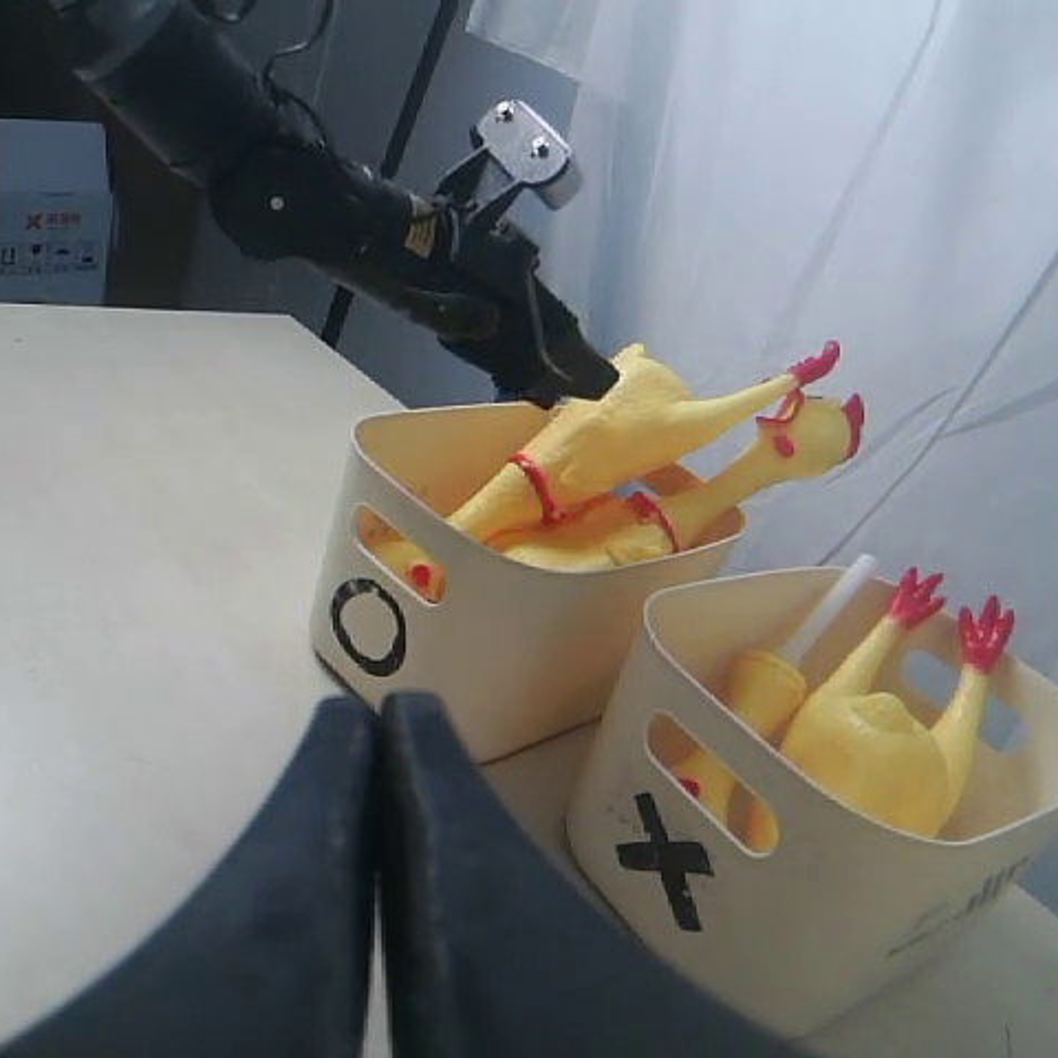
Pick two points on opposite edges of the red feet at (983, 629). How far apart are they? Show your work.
True size ≈ 4.1 cm
Opposite edges: (967, 662), (997, 601)
Size in pixels = √((997 − 967)² + (662 − 601)²) = 68 px
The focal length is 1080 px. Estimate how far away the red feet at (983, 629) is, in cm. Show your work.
Distance from the camera = focal length × true size ÷ size in pixels = 1080 × 4.1 ÷ 68 = 65.1 cm
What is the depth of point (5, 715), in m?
0.55
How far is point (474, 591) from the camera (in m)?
0.58
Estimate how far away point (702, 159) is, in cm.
100.0
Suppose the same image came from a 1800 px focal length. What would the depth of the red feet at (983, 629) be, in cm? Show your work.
Distance from the camera = focal length × true size ÷ size in pixels = 1800 × 4.1 ÷ 68 = 108.5 cm
